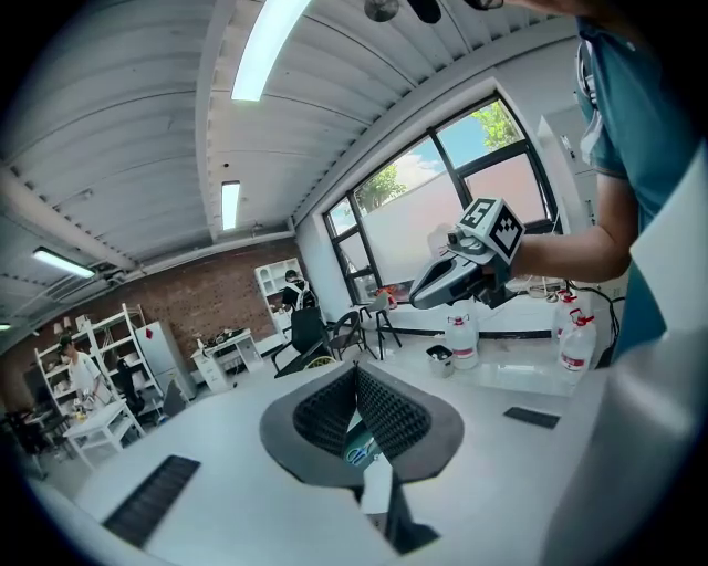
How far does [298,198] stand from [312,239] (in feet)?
3.71

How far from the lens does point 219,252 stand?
353.7 cm

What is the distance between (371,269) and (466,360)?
8.537 feet

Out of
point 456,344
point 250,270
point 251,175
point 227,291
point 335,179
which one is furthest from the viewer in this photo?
point 250,270

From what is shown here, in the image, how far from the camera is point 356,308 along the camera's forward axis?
417.2 cm

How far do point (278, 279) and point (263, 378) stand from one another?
2.53m

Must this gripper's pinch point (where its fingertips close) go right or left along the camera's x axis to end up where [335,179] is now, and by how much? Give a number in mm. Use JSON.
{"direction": "left", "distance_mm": 400}

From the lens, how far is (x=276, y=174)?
245.0 centimetres

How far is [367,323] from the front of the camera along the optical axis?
2709mm

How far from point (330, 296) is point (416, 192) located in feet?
11.16

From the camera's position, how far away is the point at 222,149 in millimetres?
1435

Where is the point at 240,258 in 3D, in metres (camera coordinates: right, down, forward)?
(-3.030, -0.582, 3.866)

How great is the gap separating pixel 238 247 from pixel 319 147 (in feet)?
10.19

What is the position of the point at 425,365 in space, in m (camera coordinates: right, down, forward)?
(0.937, 1.151, 2.007)

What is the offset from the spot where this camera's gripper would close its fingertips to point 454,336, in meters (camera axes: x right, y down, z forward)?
(1.091, 0.579, 1.544)

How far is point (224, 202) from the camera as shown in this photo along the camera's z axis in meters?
1.92

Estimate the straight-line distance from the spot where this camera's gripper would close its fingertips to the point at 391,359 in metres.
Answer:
2.63

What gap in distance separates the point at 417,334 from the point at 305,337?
195.7cm

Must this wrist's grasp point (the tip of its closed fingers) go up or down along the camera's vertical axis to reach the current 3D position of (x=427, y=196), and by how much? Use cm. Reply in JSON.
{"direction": "up", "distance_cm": 139.7}

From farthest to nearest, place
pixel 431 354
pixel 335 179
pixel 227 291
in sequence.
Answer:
pixel 227 291, pixel 335 179, pixel 431 354

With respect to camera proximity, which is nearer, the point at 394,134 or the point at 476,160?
the point at 476,160

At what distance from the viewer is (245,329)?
11.375ft

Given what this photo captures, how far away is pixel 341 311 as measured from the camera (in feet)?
14.93

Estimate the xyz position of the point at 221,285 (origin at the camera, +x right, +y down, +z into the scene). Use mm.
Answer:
(-3339, 140, 3507)

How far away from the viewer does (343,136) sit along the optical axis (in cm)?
214.2

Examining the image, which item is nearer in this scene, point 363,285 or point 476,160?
point 476,160
